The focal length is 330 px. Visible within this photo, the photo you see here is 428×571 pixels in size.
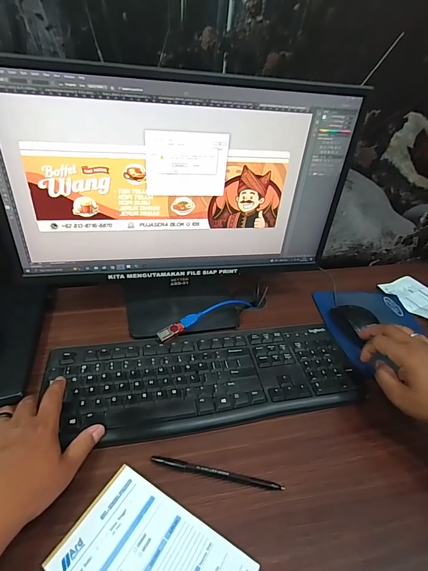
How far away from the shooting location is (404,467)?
15.85 inches

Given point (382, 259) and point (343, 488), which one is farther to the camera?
point (382, 259)

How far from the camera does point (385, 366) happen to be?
424 millimetres

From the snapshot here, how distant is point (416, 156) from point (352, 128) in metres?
0.277

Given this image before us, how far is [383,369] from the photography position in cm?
41.8

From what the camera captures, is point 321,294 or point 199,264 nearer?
point 199,264

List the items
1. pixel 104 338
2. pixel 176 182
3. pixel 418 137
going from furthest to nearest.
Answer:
pixel 418 137 → pixel 104 338 → pixel 176 182

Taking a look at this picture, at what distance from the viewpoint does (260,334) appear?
0.533 m

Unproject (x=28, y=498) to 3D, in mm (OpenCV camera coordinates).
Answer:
(-162, 186, 286)

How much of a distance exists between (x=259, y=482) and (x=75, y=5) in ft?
2.034

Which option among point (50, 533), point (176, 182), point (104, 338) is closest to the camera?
point (50, 533)

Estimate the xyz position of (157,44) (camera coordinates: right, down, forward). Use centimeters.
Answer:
(-7.9, -33.6, 45.7)

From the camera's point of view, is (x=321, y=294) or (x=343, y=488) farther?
(x=321, y=294)

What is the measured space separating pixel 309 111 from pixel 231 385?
38.6 centimetres

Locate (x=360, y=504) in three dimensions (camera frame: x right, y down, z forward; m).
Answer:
(0.163, 0.245, 0.366)

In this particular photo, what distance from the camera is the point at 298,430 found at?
41.7cm

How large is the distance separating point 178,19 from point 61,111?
0.215 m

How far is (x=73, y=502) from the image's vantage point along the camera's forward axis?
0.339 m

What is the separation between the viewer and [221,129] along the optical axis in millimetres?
431

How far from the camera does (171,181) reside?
458mm

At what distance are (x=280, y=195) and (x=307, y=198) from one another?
49mm

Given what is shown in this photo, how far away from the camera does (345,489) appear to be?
376 mm

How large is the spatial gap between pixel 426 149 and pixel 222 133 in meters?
0.463
